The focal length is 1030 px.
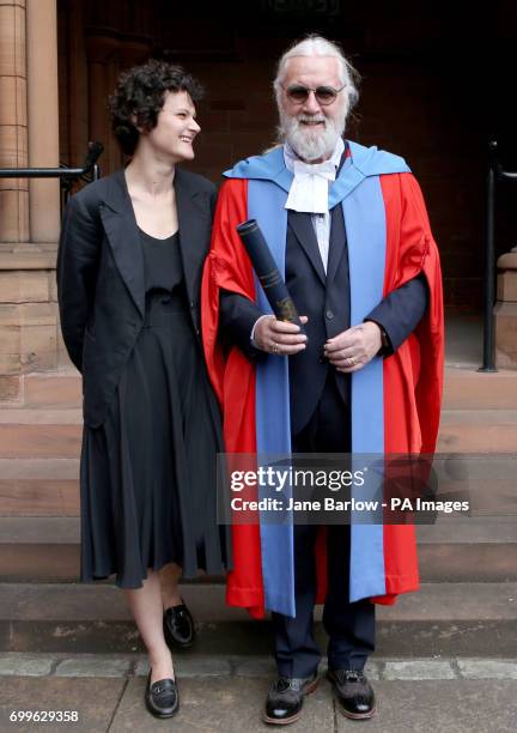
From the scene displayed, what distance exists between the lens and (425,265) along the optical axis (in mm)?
3059

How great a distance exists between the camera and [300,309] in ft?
9.93

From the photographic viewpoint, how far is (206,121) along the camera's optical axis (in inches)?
345

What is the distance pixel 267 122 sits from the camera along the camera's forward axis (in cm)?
882

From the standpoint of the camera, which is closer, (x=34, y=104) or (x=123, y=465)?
(x=123, y=465)

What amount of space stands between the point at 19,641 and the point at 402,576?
146cm

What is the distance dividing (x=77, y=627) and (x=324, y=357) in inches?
58.0

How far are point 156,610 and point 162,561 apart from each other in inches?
7.4

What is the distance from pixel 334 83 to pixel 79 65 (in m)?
5.68

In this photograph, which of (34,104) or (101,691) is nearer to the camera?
(101,691)

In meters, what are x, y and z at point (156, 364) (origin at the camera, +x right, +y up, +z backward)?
(-0.31, 0.01, -3.11)

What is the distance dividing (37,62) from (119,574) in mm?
3374

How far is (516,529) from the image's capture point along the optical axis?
414cm

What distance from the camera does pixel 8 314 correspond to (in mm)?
5277

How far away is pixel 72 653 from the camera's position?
12.2ft

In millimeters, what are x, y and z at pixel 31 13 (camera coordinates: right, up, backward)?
(-1206, 1875, -5484)

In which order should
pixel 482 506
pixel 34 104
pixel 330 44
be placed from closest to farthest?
pixel 330 44, pixel 482 506, pixel 34 104

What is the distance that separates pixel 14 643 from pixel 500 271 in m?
3.18

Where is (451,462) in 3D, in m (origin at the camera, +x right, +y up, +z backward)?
(0.84, -0.42, -4.48)

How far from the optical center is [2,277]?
5285 mm

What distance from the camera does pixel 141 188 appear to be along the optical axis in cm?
313

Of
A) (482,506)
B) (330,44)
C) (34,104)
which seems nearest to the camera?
(330,44)

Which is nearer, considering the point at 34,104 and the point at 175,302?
the point at 175,302
